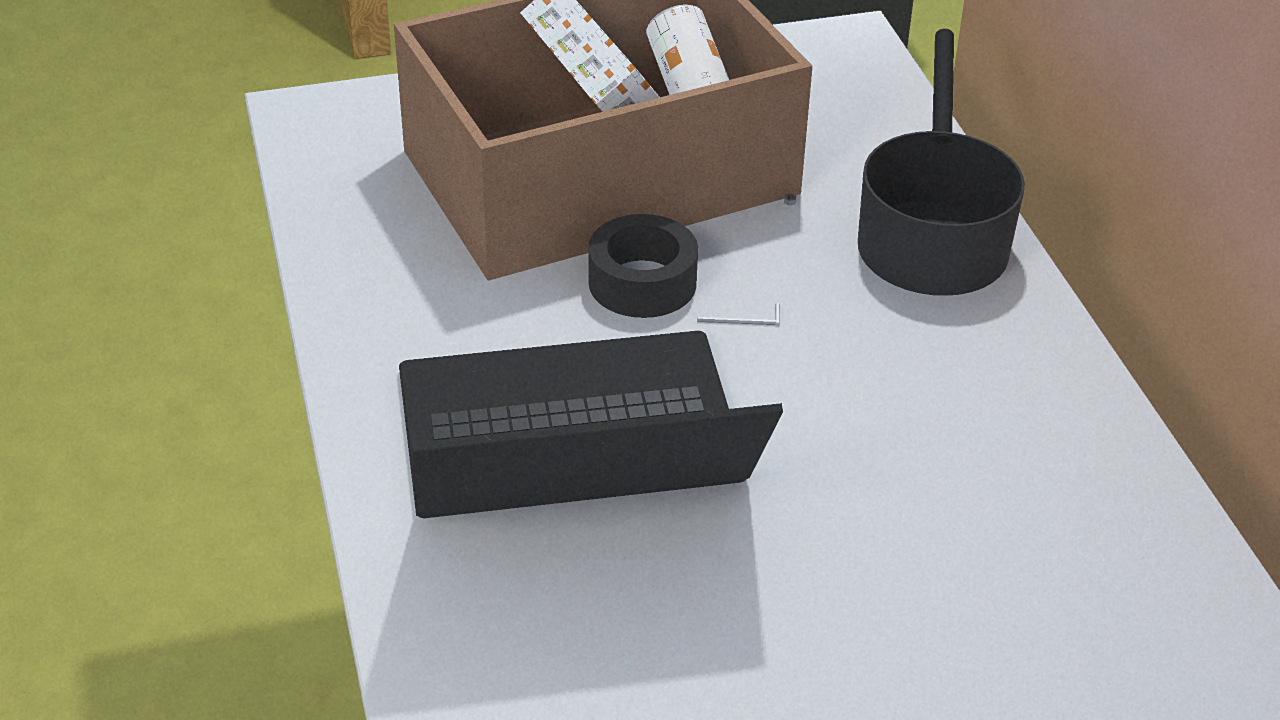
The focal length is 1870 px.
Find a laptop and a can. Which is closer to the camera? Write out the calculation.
Laptop: at (571, 400), depth ≈ 183.0 cm
Can: at (685, 49), depth ≈ 201.9 cm
Compare the depths: 183.0 < 201.9
Answer: laptop
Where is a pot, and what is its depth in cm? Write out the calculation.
Pixel: (939, 193)
Edges: (875, 148), (1023, 181)
Apparent span = sqrt((1023 - 875)^2 + (181 - 148)^2) = 152 px
Actual span ≈ 16.2 cm
Depth = focal length * actual span / apparent span = 1870 * 16.2 / 152 = 199.3 cm
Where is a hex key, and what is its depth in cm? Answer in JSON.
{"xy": [745, 321], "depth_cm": 193.8}
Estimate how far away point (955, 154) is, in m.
2.053
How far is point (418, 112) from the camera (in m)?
2.055
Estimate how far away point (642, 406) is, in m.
1.825
